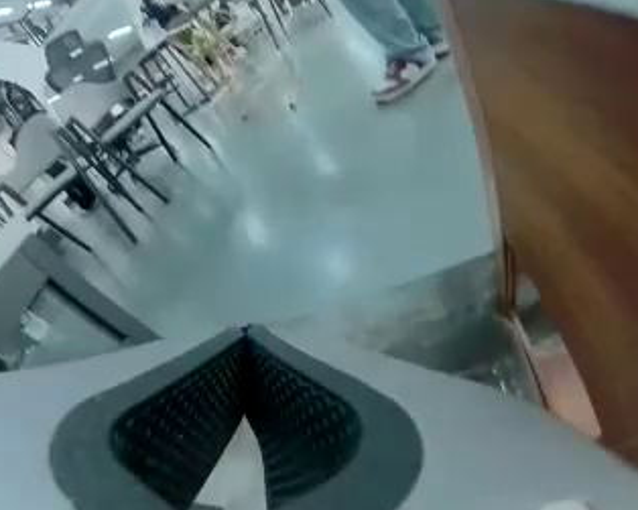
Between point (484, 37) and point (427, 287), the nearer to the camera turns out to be point (484, 37).
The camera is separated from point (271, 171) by 43.8 inches.
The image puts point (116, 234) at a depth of 58.0 inches.
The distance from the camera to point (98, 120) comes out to 52.7 inches.
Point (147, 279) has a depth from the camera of 40.5 inches.
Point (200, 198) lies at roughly 49.8 inches from the camera.
